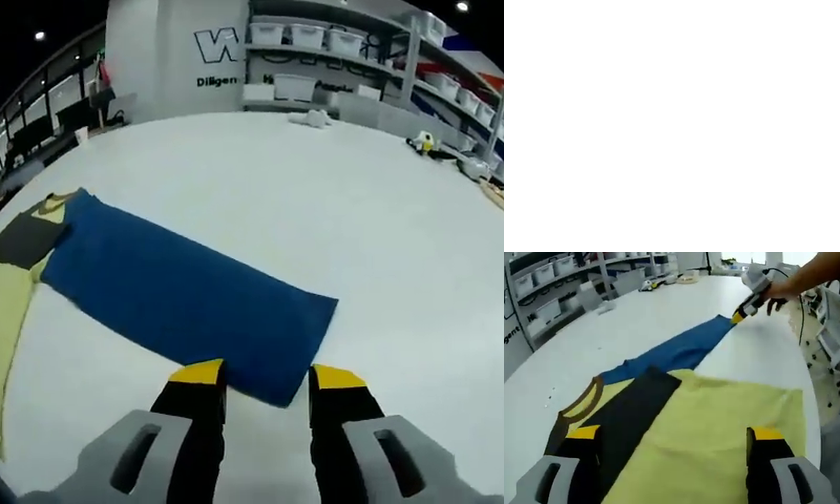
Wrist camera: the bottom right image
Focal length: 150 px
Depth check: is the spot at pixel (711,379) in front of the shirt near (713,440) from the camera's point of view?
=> no
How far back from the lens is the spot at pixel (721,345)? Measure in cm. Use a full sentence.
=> In this image, the depth of the spot at pixel (721,345) is roughly 35.3 cm.
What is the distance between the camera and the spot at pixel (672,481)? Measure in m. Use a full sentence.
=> From where the picture was taken, the spot at pixel (672,481) is about 0.158 m away.
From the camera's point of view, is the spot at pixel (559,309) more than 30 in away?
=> yes
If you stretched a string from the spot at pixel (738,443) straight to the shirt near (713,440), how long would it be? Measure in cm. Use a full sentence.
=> distance from the spot at pixel (738,443) to the shirt near (713,440) is roughly 3.7 cm
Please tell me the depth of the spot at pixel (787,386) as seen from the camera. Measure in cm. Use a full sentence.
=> The z-distance from the camera to the spot at pixel (787,386) is 22.6 cm.
